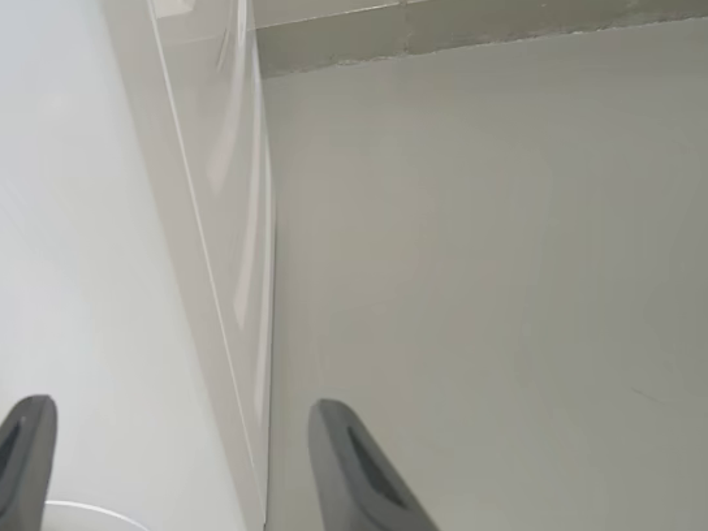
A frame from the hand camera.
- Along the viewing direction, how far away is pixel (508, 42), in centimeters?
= 95.9
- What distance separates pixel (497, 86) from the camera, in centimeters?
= 87.2
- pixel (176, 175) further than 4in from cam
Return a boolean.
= True
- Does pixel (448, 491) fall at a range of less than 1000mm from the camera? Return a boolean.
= True
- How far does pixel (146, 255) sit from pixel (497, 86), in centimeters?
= 74.0
